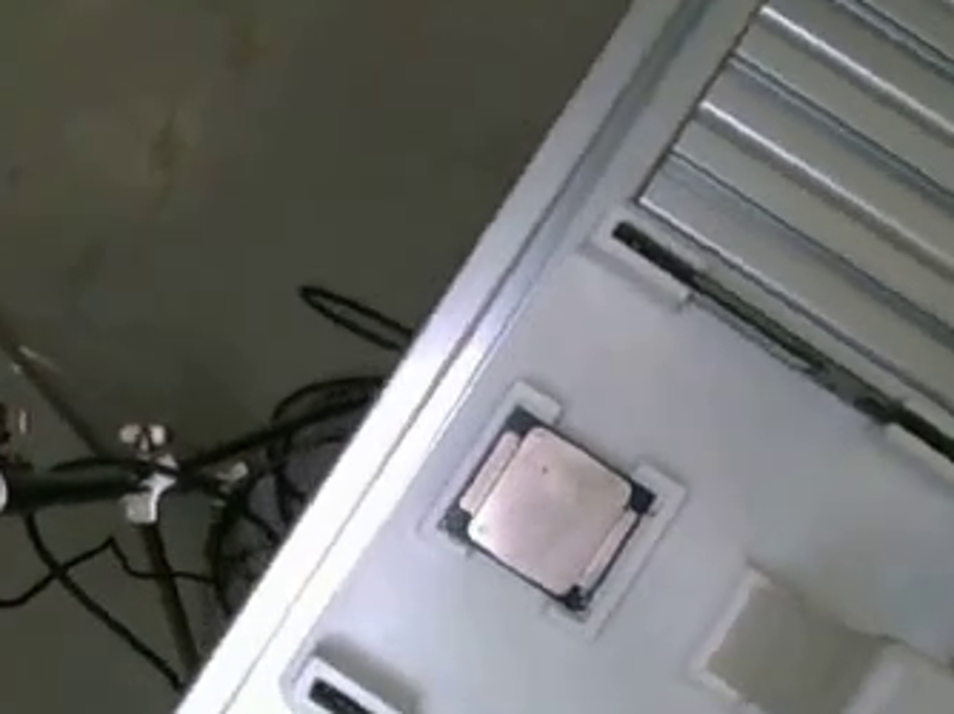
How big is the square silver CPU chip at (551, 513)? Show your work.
Physical size ≈ 5.2 cm
Opposite edges: (477, 466), (617, 555)
Size in pixels = √((617 - 477)² + (555 - 466)²) = 166 px
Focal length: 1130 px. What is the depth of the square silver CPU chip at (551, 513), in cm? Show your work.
Distance = focal length · physical size / size in pixels = 1130 · 5.2 / 166 = 35.4 cm
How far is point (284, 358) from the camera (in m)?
1.23
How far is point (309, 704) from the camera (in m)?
0.33
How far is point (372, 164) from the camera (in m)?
1.25
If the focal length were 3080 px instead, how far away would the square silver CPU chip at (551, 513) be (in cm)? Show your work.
Distance = focal length · physical size / size in pixels = 3080 · 5.2 / 166 = 96.5 cm
